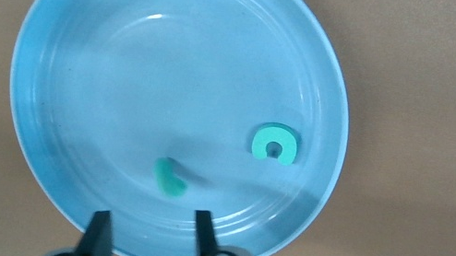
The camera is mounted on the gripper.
Measured along the approach axis, the fingertips are short of the blue plate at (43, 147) by 7.6 cm.
Centering the tool tip on the blue plate calls for a sideways translation of 7.8 cm to the left.
The gripper's vertical error to the blue plate, expressed in its own frame, is 2.1 cm up.
